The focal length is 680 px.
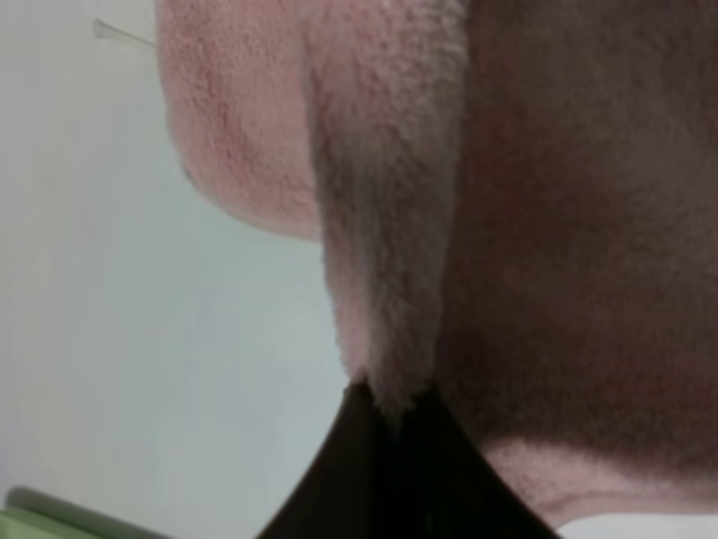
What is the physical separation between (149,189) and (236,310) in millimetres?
56

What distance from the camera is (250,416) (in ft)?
0.91

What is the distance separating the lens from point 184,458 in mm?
310

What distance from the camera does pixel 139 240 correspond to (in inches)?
10.72

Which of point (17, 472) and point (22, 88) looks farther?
point (17, 472)

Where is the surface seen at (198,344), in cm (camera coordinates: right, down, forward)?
(-6.4, 3.1, 27.7)

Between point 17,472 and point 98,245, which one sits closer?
point 98,245

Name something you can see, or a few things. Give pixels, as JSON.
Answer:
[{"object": "towel", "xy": [387, 225]}]

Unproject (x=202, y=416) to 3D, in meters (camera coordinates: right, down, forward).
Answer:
(-0.066, 0.063, 0.293)

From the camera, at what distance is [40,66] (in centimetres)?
26.3

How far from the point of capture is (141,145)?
0.25 metres

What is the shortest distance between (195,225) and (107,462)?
0.529ft

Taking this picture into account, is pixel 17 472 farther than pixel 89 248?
Yes

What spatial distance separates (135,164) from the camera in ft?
0.84

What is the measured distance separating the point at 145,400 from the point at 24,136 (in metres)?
0.12

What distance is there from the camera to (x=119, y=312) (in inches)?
11.65

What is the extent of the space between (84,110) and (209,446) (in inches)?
5.78

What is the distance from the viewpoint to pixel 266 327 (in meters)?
0.25
